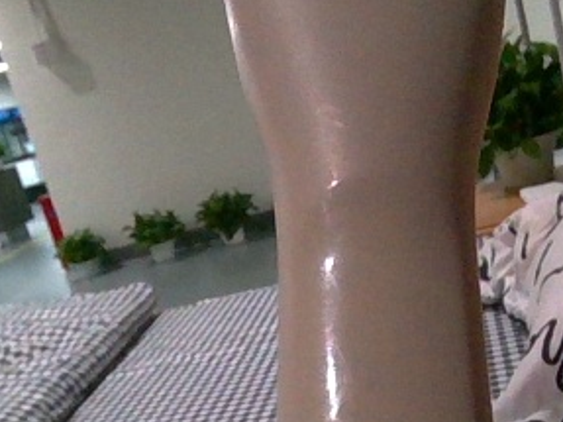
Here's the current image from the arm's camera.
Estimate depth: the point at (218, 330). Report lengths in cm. 145.2
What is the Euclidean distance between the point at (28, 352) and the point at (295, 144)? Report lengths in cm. 140.4
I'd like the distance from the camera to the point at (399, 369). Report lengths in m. 0.076
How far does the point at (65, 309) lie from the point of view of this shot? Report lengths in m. 1.627
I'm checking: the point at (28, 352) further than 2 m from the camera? no
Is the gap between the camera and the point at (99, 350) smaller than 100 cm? no
